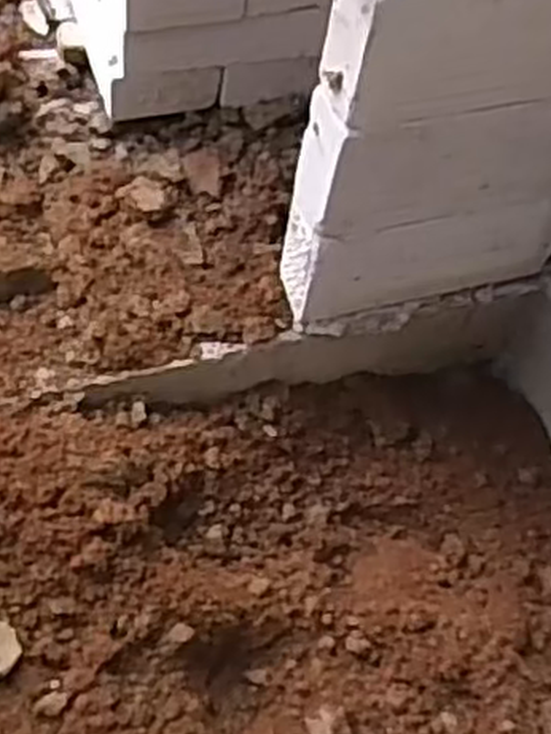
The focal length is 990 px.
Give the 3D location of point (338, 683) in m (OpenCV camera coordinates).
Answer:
(0.078, 0.401, 1.308)

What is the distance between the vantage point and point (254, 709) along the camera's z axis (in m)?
1.29

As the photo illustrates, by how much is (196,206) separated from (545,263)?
1.691 ft

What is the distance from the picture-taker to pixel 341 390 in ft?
4.95

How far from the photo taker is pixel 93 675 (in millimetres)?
1185

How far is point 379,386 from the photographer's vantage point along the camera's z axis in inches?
60.10

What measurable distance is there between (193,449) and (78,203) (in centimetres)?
41.0

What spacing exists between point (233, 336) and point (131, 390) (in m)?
0.16

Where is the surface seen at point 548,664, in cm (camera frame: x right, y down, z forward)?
(35.6, 38.7, 136.1)

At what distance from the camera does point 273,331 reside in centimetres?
137.4

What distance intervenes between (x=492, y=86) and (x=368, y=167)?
0.17m

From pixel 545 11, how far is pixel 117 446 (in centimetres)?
72.0

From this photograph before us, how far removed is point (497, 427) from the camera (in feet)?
5.12

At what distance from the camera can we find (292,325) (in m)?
1.38

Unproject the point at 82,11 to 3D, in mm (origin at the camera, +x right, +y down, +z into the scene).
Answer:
(-318, -584, 1565)

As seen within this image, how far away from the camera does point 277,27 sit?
4.737 ft

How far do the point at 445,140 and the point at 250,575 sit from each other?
623 mm

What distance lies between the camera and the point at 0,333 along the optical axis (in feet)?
4.35
